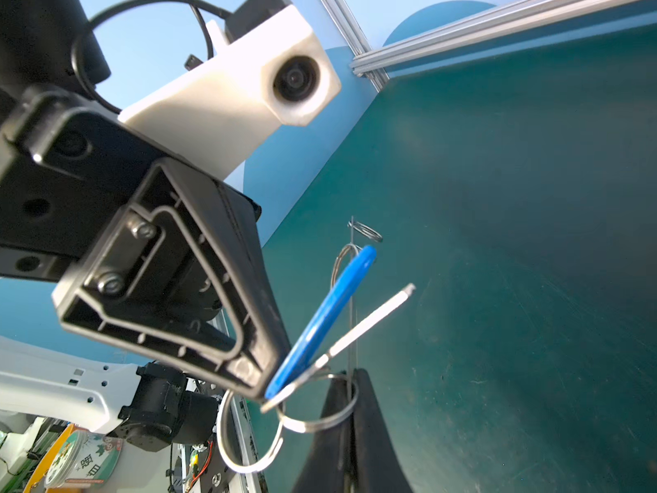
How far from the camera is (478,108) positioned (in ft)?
1.433

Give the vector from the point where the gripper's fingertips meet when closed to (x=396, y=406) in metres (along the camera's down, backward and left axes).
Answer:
(0.114, -0.204, -0.068)

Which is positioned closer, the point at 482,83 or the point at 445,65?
the point at 482,83

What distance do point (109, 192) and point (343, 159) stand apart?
1.980ft

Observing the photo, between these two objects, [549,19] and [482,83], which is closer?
[549,19]

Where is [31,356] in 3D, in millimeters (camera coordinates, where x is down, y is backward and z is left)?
(107, -323, 311)

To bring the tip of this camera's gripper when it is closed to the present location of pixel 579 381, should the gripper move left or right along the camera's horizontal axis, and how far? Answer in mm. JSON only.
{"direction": "right", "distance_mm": 193}

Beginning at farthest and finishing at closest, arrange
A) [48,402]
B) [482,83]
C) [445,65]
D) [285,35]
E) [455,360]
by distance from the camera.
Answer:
[445,65], [482,83], [48,402], [455,360], [285,35]

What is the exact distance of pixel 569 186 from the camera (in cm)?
28.2

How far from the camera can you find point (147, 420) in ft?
1.242

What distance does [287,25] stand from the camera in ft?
0.320

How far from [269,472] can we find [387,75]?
2.680ft

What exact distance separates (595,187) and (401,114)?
41.0cm

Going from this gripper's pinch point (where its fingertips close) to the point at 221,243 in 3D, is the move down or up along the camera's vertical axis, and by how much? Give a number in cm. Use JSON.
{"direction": "up", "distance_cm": 4.5}

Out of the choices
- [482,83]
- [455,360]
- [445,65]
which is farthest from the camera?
[445,65]

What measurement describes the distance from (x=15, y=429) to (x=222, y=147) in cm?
148.4

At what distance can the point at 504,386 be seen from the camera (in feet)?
0.804

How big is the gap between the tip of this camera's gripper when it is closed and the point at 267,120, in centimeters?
9.9

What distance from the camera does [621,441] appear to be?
0.611 feet

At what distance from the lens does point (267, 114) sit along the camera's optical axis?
4.42 inches

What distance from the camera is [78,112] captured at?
87mm

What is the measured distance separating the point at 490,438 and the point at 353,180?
0.458 m

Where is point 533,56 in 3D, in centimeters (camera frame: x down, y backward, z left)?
(-29.1, -40.8, -33.6)

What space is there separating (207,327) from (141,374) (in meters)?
0.383

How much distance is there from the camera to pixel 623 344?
0.204 meters

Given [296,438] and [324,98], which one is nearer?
[324,98]

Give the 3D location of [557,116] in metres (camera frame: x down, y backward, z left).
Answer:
(-0.159, -0.331, -0.300)
